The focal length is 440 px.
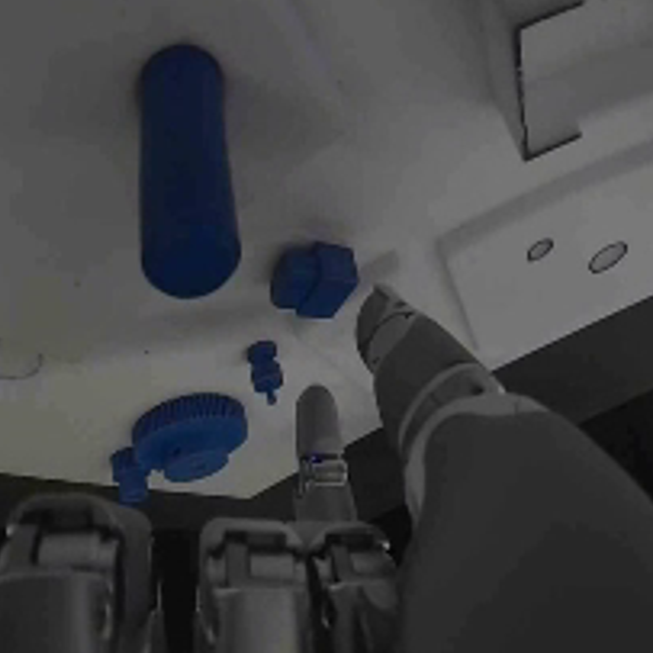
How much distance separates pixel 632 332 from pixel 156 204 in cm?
39.9

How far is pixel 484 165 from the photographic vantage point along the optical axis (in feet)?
0.470

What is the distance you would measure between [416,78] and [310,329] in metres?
0.099

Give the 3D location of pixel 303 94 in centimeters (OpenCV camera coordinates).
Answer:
(-0.6, -4.2, 9.6)

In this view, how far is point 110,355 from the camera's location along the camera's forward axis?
16.3cm

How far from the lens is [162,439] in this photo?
205 millimetres

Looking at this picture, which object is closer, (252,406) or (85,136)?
(85,136)

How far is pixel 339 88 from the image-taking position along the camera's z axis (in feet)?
0.369

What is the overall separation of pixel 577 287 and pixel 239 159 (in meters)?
0.195

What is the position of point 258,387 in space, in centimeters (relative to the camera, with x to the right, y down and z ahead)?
(-3.0, 2.1, 19.3)

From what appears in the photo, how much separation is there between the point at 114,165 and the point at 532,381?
1.197 feet

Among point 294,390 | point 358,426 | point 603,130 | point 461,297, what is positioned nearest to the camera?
point 603,130

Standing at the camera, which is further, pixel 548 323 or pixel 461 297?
pixel 548 323

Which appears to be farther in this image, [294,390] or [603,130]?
[294,390]

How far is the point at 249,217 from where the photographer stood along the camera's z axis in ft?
0.450

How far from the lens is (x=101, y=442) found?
21.1 cm

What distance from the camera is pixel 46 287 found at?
11.5 cm

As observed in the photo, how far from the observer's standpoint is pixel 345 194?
0.464 ft

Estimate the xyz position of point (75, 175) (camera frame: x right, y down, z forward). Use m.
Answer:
(-0.056, -0.030, 0.092)

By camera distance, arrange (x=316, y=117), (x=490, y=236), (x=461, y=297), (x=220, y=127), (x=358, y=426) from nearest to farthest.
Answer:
1. (x=220, y=127)
2. (x=316, y=117)
3. (x=490, y=236)
4. (x=461, y=297)
5. (x=358, y=426)

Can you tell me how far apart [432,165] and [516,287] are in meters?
0.087

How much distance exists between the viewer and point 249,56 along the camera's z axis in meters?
0.086

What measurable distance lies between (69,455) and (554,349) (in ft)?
1.104
